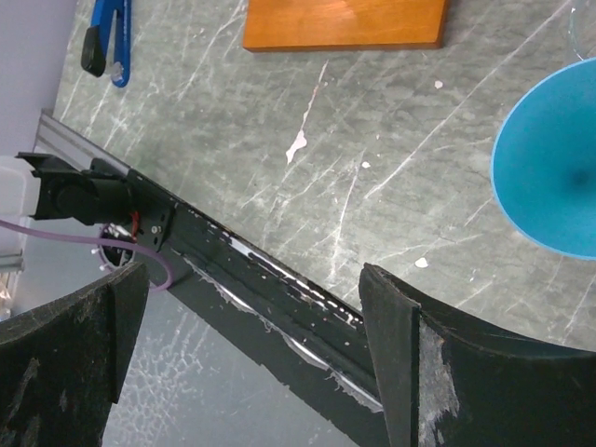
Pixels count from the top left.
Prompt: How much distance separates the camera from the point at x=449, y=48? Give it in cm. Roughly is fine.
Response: 36

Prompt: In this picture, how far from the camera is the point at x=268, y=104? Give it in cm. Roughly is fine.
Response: 45

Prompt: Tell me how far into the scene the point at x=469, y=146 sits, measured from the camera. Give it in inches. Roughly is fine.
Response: 14

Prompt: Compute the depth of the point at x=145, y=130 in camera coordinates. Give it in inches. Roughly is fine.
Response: 22

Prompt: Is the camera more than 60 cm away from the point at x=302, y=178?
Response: no

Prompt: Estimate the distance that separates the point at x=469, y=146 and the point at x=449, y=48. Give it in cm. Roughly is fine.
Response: 9

